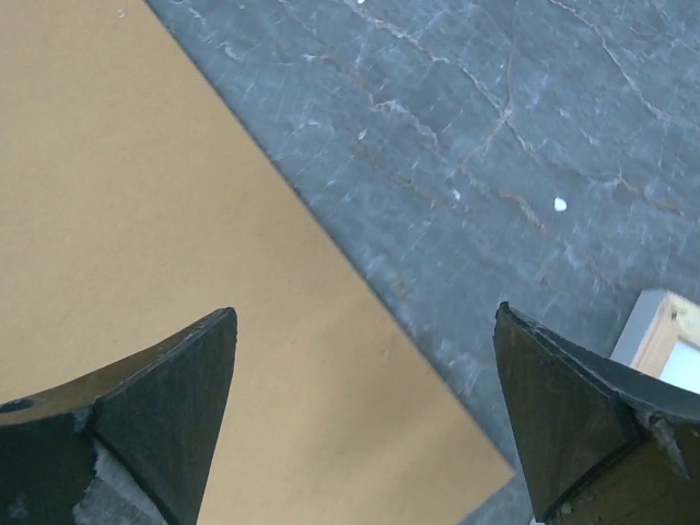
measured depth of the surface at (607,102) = 251 mm
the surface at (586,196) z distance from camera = 245 mm
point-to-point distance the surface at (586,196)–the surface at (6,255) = 305 mm
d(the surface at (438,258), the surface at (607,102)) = 128 mm
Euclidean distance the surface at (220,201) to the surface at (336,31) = 114 mm
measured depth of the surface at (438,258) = 243 mm
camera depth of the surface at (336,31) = 261 mm
